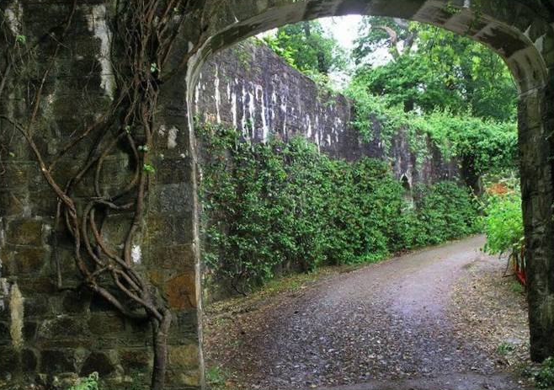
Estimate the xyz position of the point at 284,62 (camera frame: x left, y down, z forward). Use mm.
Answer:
(-148, -2440, 9705)

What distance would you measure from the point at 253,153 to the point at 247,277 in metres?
2.03

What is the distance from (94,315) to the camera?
11.7 feet

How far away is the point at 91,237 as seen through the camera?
3570mm

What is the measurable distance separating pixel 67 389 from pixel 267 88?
259 inches

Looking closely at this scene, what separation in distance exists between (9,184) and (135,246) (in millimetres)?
965

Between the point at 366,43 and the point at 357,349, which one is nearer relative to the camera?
the point at 357,349

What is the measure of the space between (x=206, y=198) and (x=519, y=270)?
4.53 metres

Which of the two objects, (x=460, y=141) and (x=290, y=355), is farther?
(x=460, y=141)

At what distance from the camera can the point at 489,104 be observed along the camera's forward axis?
70.9ft

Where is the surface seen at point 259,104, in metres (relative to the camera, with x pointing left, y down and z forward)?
(0.29, -1.54, 8.93)

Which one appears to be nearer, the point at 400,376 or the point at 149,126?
the point at 149,126

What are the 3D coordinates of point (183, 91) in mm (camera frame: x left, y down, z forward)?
(645, -718, 3644)

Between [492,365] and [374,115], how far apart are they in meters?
9.14

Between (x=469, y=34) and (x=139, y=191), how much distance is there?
9.38 ft

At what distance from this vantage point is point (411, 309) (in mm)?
6671

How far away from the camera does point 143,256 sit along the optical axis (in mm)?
3583

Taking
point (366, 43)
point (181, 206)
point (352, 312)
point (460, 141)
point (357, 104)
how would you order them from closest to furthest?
1. point (181, 206)
2. point (352, 312)
3. point (357, 104)
4. point (460, 141)
5. point (366, 43)

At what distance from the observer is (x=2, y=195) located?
3.61m

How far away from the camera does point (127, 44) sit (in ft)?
11.8

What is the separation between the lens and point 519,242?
701 centimetres

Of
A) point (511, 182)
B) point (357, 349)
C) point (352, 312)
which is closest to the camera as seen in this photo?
point (357, 349)

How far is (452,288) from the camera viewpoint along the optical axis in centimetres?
797
